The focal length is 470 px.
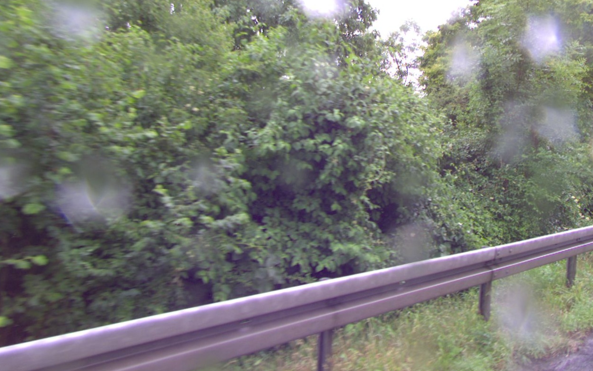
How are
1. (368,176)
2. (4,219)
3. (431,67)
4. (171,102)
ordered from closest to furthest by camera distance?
1. (4,219)
2. (368,176)
3. (171,102)
4. (431,67)

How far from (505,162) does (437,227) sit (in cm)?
416

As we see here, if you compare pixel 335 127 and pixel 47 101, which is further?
pixel 335 127

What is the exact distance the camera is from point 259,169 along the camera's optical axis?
473cm

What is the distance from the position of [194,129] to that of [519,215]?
5852 millimetres

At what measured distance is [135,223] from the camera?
3.66 meters

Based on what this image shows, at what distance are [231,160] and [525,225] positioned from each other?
18.8 ft

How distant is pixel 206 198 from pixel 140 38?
1928mm

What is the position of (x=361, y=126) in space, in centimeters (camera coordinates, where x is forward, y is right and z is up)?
(436, 61, 54)

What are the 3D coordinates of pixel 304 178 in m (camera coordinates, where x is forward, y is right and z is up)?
(5.04, 0.09, 0.08)

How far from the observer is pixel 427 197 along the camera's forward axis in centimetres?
547

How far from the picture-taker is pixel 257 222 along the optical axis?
15.8ft

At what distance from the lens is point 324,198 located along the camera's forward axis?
195 inches

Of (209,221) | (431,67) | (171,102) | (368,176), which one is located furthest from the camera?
(431,67)

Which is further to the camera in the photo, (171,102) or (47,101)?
(171,102)

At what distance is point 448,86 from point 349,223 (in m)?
9.76

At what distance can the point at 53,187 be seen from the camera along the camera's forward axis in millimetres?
3722

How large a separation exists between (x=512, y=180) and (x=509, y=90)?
5.26 feet

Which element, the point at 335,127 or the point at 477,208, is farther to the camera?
the point at 477,208

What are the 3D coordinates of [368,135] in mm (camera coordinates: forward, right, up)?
(4398, 681, 453)

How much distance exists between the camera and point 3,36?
3.22 m

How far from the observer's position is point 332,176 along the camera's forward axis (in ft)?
14.8

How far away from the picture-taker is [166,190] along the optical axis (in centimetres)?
406
